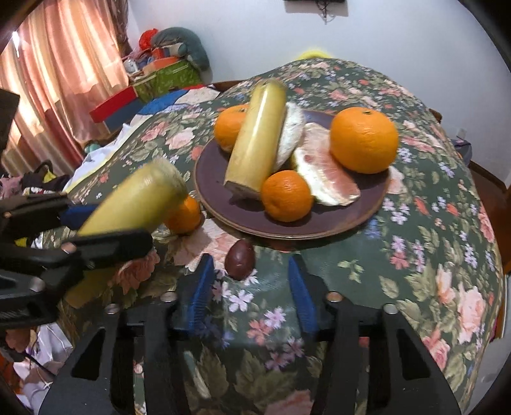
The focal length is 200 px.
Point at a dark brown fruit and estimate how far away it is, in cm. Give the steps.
Location: (239, 259)
Edges: (229, 277), (251, 244)
Size in pixels = sqrt((251 - 229)^2 + (277 - 244)^2) = 40 px
Real size ≈ 2.7 cm
Distance from the camera = focal length * real size / size in pixels = 200 * 2.7 / 40 = 13.5 cm
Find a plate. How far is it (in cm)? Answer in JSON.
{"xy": [217, 198], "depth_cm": 17.0}
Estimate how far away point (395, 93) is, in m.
0.33
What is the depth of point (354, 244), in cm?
12.7
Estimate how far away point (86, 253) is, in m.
0.07
